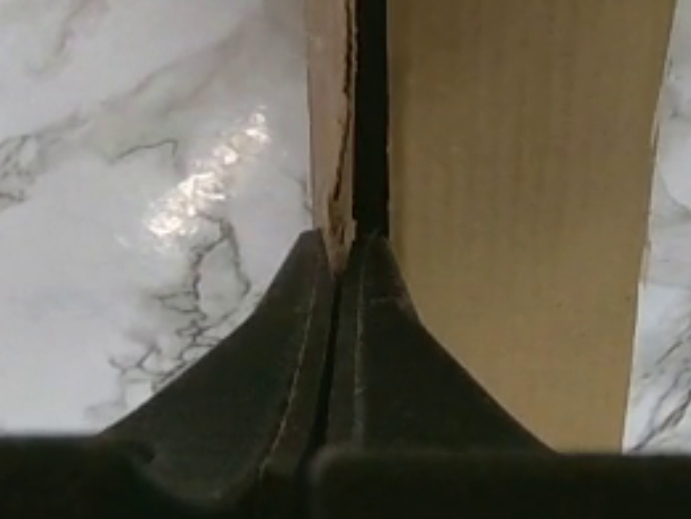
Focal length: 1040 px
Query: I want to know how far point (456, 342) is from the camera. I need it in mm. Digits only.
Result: 191
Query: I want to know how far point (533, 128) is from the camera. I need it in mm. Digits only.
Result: 171
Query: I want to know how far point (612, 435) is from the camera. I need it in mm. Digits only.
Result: 208
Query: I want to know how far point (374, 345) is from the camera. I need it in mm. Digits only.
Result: 102
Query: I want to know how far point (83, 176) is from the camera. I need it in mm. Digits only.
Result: 269
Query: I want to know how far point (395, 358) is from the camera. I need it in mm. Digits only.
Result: 98
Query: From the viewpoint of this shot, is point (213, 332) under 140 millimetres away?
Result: No.
